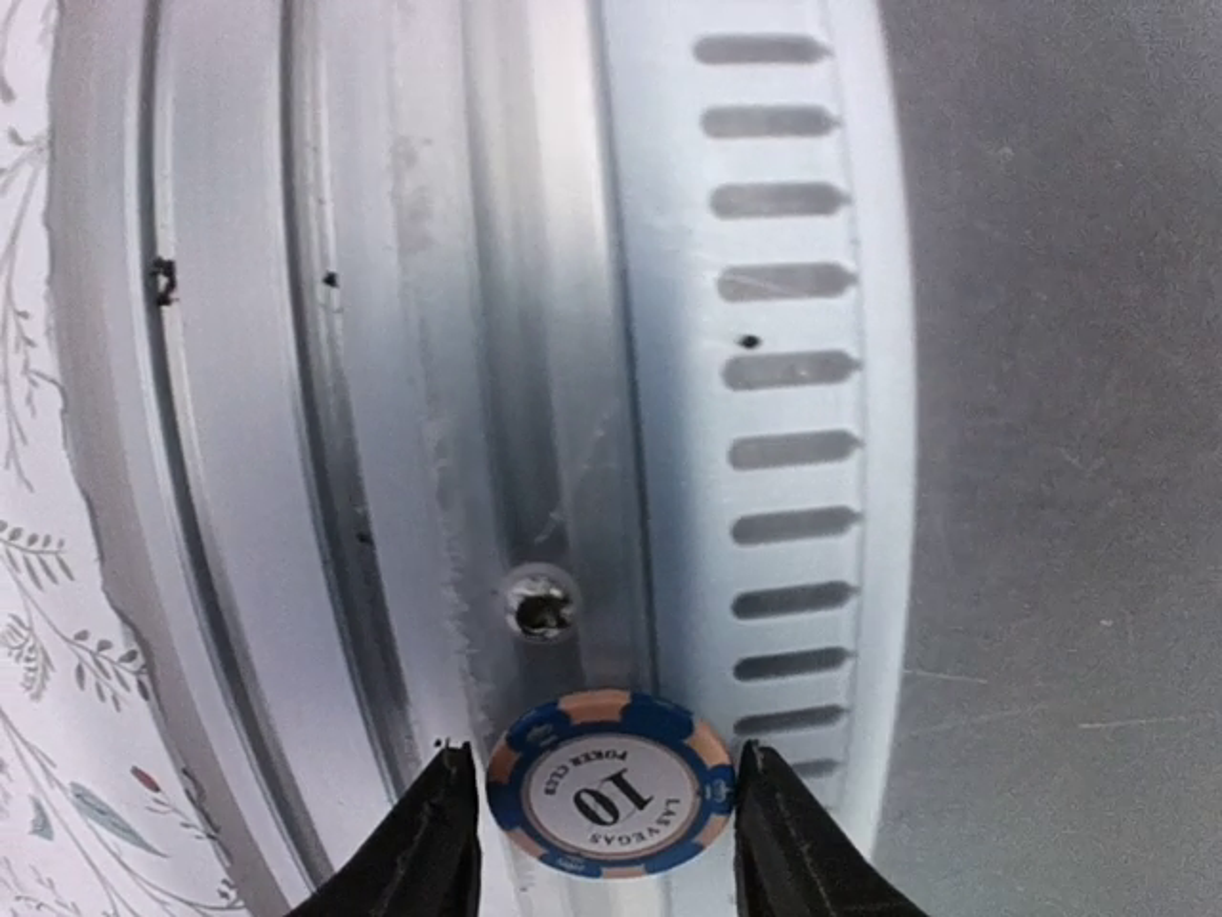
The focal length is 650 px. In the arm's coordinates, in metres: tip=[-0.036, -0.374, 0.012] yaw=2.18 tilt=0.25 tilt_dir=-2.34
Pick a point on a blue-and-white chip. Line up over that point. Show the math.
Blue-and-white chip: at (608, 782)
Going straight down, the gripper lands at: (607, 778)
Gap right in the image ≈ 0.000 m
Gap up in the image ≈ 0.006 m
Image right, in the arm's axes = (cos(yaw), sin(yaw)) = (cos(2.18), sin(2.18)) = (-0.572, 0.820)
Image up, in the arm's axes = (-sin(yaw), cos(yaw)) = (-0.820, -0.572)
Move = gap right · image right + gap up · image up = 0.000 · (-0.572, 0.820) + 0.006 · (-0.820, -0.572) = (-0.005, -0.003) m
New position = tip + move = (-0.036, -0.374) + (-0.005, -0.003) = (-0.041, -0.377) m
Distance to move = √((-0.005)² + (-0.003)²) = 0.006 m
Lined up before moving (within 0.02 m)? 0.006 < 0.02, so yes
